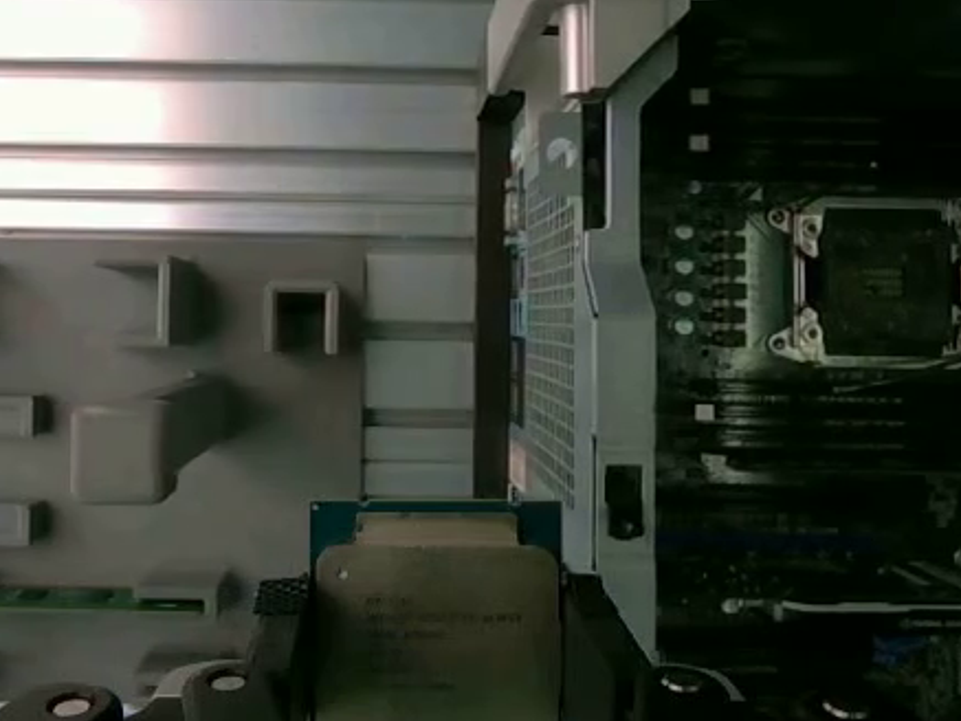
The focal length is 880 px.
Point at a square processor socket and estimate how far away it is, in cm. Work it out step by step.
Location: (882, 269)
Edge pixels: (873, 200), (876, 362)
Apparent span = √((876 − 873)² + (362 − 200)²) = 162 px
True span ≈ 7.2 cm
Distance = focal length × true span ÷ apparent span = 880 × 7.2 ÷ 162 = 39.1 cm
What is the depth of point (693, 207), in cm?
38.4
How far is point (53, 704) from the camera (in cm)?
10.2
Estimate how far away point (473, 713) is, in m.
0.150
